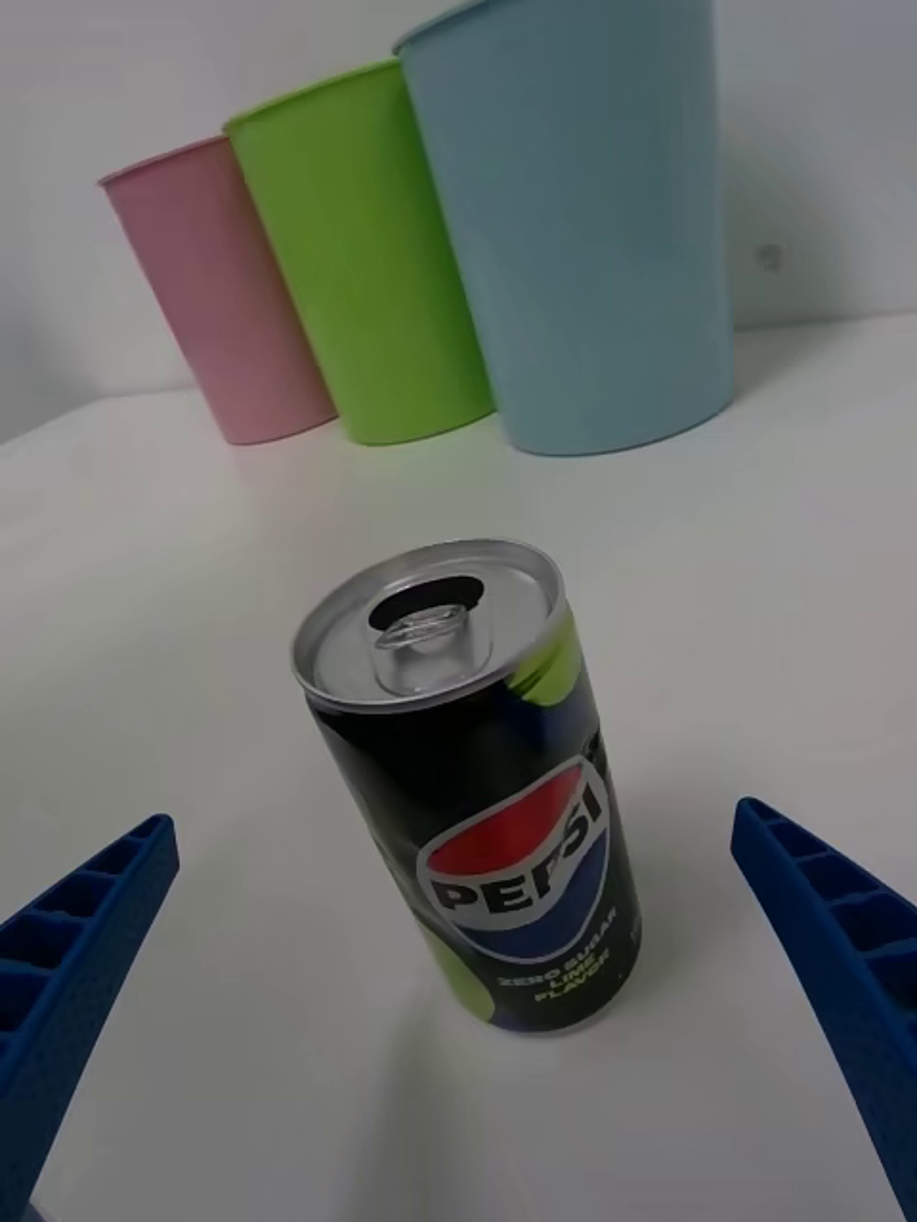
From this photo, how wide is the aluminum can at (472, 772)? Reply in plain English.
5.1 cm, roughly.
How long is the aluminum can at (472, 772), measured along its longest visible side? Reply in plain English.
I'd put the aluminum can at (472, 772) at 11.1 cm.
Tell me which of the aluminum can at (472, 772) and the light blue bin at (572, 222) is more distant from the lens. Reply in plain English.
The light blue bin is the more distant one.
